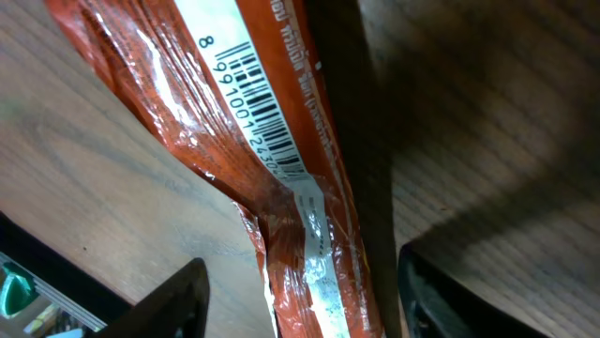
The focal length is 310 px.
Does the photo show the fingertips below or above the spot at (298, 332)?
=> above
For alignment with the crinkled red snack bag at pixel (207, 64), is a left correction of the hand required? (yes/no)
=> yes
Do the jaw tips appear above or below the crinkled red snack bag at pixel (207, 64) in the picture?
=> below
